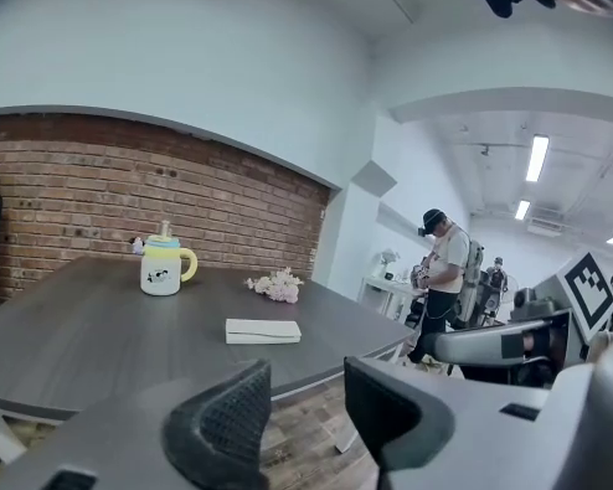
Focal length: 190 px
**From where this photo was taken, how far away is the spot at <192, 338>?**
around 1.0 feet

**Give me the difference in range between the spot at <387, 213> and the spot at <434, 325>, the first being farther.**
around 1.9 feet

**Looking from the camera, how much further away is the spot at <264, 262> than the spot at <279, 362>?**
around 3.0 feet

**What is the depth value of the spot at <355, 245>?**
around 4.8 feet

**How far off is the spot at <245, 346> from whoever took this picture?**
around 1.1 feet

